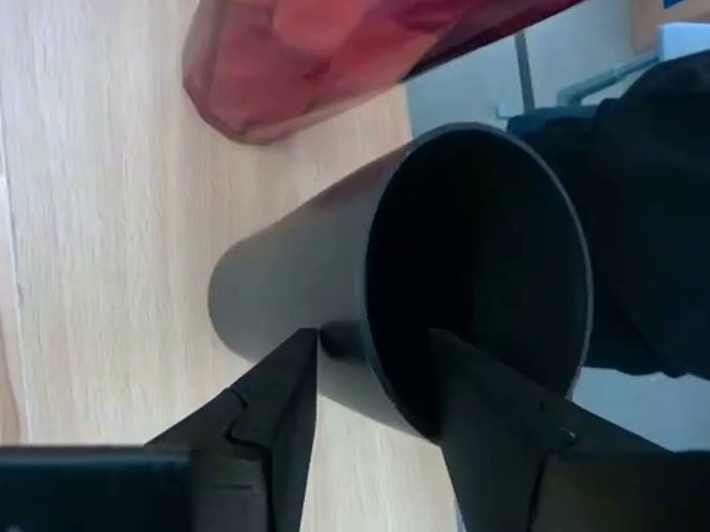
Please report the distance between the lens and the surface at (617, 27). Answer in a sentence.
In camera coordinates, the surface at (617, 27) has a depth of 2468 mm.
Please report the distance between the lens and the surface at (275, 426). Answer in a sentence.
In camera coordinates, the surface at (275, 426) has a depth of 62 mm.
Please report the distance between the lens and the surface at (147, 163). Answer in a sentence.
In camera coordinates, the surface at (147, 163) has a depth of 197 mm.
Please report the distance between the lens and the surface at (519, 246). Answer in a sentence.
In camera coordinates, the surface at (519, 246) has a depth of 128 mm.
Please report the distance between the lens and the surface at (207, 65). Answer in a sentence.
In camera coordinates, the surface at (207, 65) has a depth of 185 mm.
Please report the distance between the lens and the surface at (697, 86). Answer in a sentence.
In camera coordinates, the surface at (697, 86) has a depth of 632 mm.
